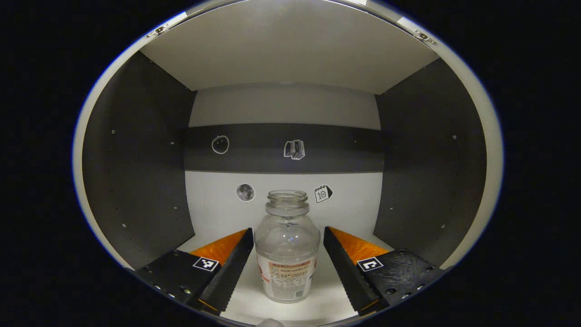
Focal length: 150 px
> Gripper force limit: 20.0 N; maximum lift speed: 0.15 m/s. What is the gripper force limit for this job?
The gripper force limit is 20.0 N.
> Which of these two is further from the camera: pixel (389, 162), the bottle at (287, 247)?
pixel (389, 162)
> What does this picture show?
A clear, open bottle stands between the two orange-and-black jaws of a gripper, inside a box-like space with dark side walls.
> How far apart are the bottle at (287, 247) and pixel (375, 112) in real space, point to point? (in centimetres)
38.0 centimetres
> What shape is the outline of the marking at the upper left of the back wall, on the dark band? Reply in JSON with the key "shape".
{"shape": "circle"}
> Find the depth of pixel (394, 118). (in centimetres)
25.8 centimetres
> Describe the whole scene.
A wide-angle view looks into a box-like enclosure with dark side walls and a pale back wall crossed by a dark horizontal band. A transparent bottle with a printed label stands at the front, with a gripper jaw on either side. Several small markings or stickers, outlined in white or grey, are on the back wall.
